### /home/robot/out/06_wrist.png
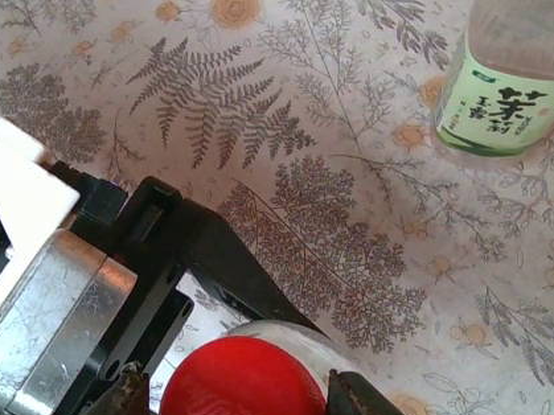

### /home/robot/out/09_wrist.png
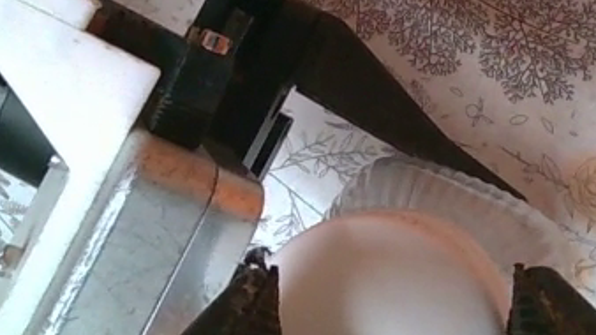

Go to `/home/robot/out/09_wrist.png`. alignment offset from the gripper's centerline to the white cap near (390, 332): 0.1cm to the left / 0.8cm down
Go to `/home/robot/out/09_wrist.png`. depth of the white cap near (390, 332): 10.1cm
